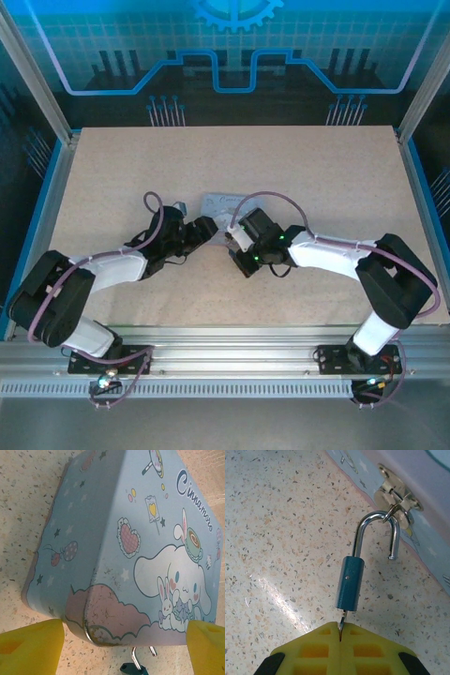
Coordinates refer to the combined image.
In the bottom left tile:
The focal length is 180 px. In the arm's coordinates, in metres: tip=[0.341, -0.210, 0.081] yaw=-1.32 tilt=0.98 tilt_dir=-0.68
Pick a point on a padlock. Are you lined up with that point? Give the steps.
Padlock: at (134, 668)
Where the gripper would land if it went straight down: (124, 629)
Error right in the image ≈ 0.050 m
Error up in the image ≈ -0.050 m
Image right, in the arm's axes = (cos(yaw), sin(yaw)) = (cos(-1.32), sin(-1.32)) = (0.248, -0.969)
Image up, in the arm's axes = (-sin(yaw), cos(yaw)) = (0.969, 0.248)
Move = error right × image right + error up × image up = 0.050 × (0.248, -0.969) + (-0.050) × (0.969, 0.248) = (-0.036, -0.061) m
New position = tip + move = (0.341, -0.210) + (-0.036, -0.061) = (0.305, -0.271) m
Distance to move = √((-0.036)² + (-0.061)²) = 0.071 m
Lined up (within 0.02 m)? 0.071 ≥ 0.02, so no
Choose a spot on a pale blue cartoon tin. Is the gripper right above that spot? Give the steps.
Pale blue cartoon tin: at (150, 543)
Where the gripper would land if it went straight down: (124, 629)
Error right in the image ≈ 0.017 m
Error up in the image ≈ 0.045 m
Image right, in the arm's axes = (cos(yaw), sin(yaw)) = (cos(-1.32), sin(-1.32)) = (0.248, -0.969)
Image up, in the arm's axes = (-sin(yaw), cos(yaw)) = (0.969, 0.248)
Move = error right × image right + error up × image up = 0.017 × (0.248, -0.969) + 0.045 × (0.969, 0.248) = (0.048, -0.005) m
New position = tip + move = (0.341, -0.210) + (0.048, -0.005) = (0.389, -0.215) m
Distance to move = √(0.048² + (-0.005)²) = 0.048 m
Lined up (within 0.02 m)? 0.048 ≥ 0.02, so no
